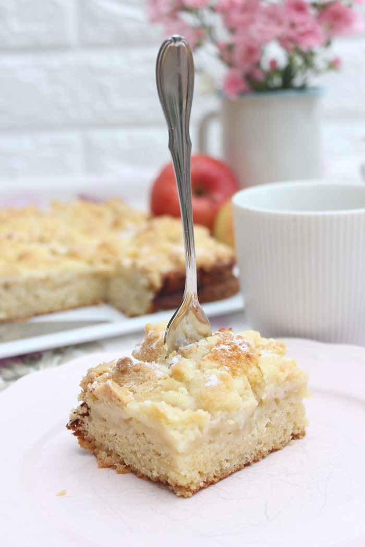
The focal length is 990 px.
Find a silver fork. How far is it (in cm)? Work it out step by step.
Pixel: (180, 151)
Edges: (173, 35), (189, 342)
Apparent size = sqrt((189 - 173)**2 + (342 - 35)**2) = 307 px
True size ~ 13.3 cm
Distance from the camera = focal length * true size / apparent size = 990 * 13.3 / 307 = 42.9 cm
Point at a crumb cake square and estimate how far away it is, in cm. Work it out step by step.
Pixel: (191, 408)
Edges: (67, 426), (306, 388)
Apparent size = sqrt((306 - 67)**2 + (426 - 388)**2) = 242 px
True size ~ 10.5 cm
Distance from the camera = focal length * true size / apparent size = 990 * 10.5 / 242 = 43.0 cm
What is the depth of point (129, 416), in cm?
42.0
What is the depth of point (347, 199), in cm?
53.4
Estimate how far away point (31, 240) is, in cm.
61.4
